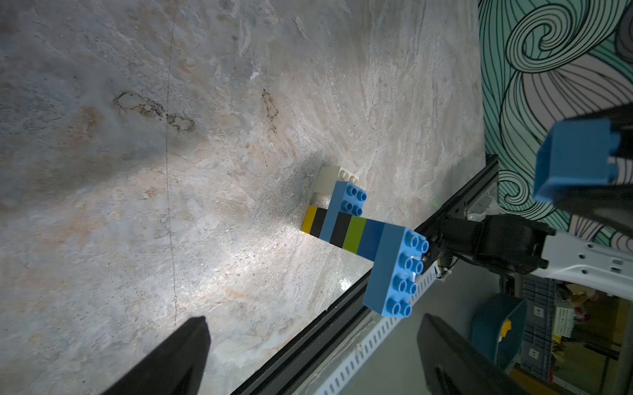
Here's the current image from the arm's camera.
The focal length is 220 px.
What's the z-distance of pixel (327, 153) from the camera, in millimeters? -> 282 mm
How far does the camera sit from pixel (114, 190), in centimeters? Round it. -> 17 cm
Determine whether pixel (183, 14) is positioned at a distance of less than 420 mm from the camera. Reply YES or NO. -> YES
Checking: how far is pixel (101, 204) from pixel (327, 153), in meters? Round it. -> 0.22 m
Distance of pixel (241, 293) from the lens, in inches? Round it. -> 9 in
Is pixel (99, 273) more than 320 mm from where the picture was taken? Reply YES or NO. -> NO
